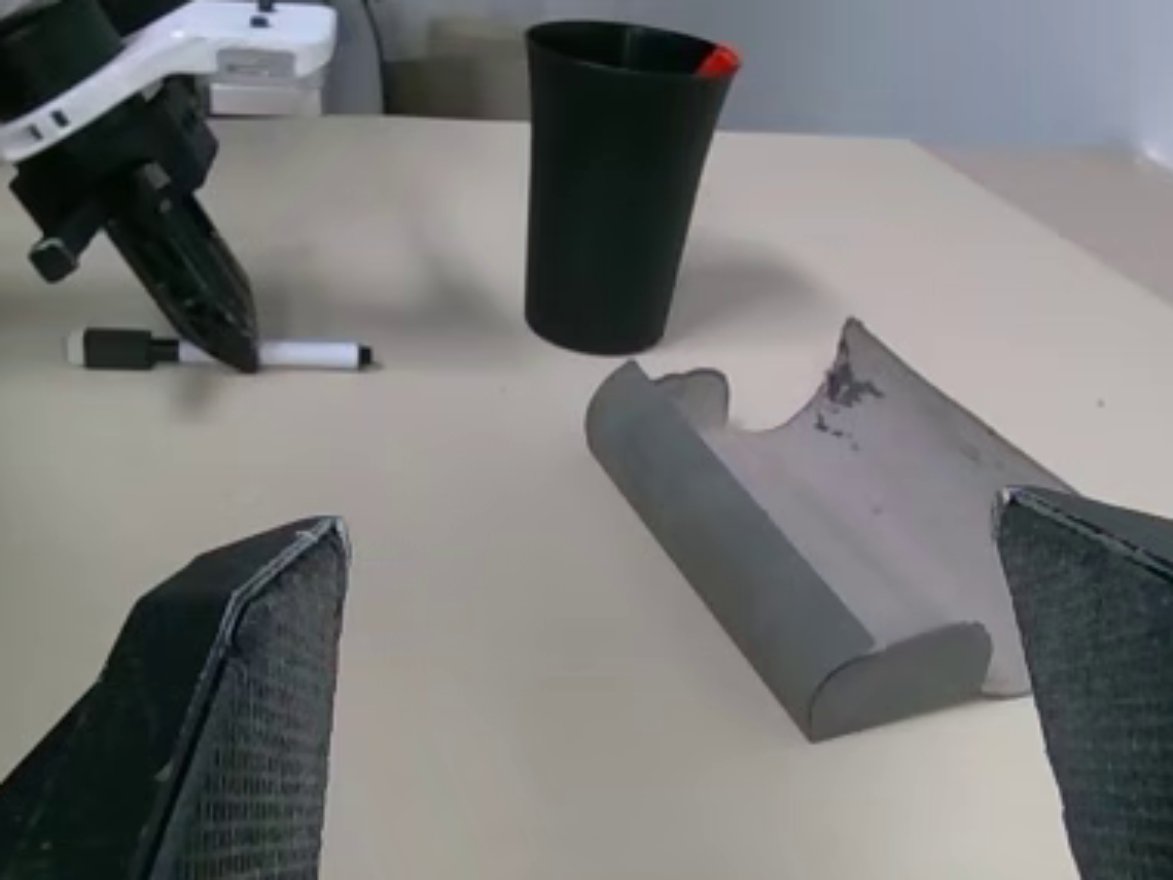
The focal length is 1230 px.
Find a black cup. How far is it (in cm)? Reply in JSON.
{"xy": [588, 270], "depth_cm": 47.0}
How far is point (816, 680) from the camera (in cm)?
30.6
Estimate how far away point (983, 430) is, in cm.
38.5
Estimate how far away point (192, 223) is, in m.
0.419
